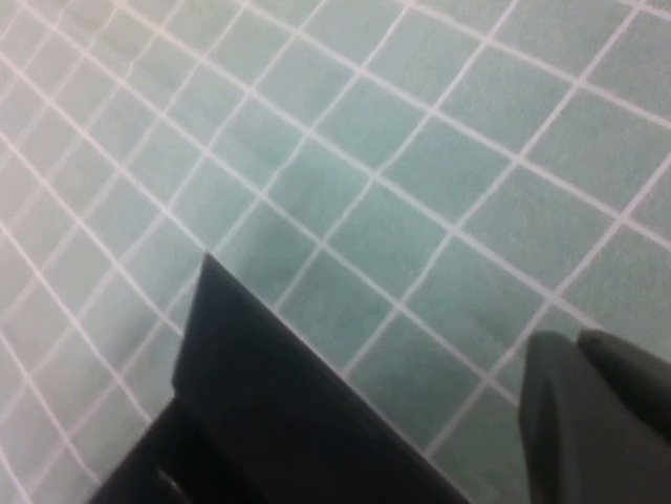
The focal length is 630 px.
### Could you check if the point at column 278, row 188 is closer to the camera than 20 centimeters?
A. Yes
B. No
B

### Let me know the depth of the case lid @ column 263, row 399.
A. 15.3 centimeters
B. 53.2 centimeters
C. 28.5 centimeters
C

### Camera distance of the point at column 172, row 386?
A. 32.0 centimeters
B. 58.3 centimeters
A

